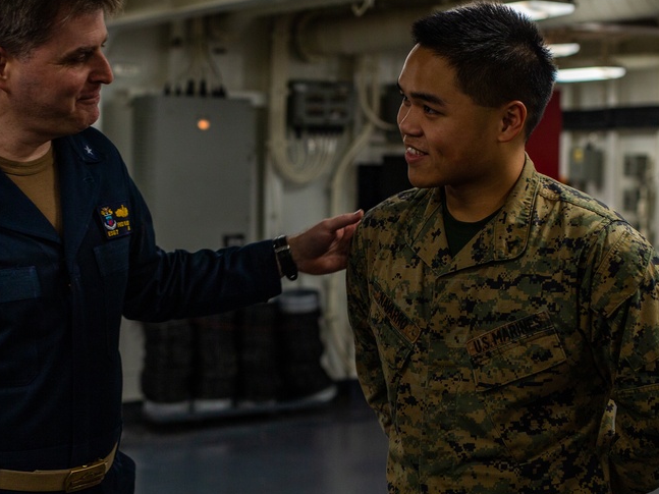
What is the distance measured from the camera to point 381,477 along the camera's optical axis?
18.8ft

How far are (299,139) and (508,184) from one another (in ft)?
19.0

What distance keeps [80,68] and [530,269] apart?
0.87 metres

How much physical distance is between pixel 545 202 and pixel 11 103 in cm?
98

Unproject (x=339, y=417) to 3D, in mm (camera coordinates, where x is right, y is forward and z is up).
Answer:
(70, 7238, -1174)

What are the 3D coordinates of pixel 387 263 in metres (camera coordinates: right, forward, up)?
(0.11, 2.01, -0.03)

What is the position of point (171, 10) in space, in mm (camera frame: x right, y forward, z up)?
(-929, 6148, 1390)

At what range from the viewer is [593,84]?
13.4 m

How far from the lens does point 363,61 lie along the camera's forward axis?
25.9 ft

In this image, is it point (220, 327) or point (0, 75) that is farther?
point (220, 327)

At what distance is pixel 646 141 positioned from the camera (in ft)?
41.6

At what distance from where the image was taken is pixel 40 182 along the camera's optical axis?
1.97 meters

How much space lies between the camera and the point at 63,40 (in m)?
1.83

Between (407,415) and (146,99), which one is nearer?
(407,415)

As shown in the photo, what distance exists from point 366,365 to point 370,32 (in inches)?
208

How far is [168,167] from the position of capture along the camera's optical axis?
6878 millimetres

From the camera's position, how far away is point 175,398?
671 centimetres

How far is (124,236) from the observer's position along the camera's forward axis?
2051 millimetres

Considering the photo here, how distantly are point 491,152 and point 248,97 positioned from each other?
5622mm

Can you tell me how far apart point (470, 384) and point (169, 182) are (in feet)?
17.2

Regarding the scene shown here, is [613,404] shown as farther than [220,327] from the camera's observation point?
No
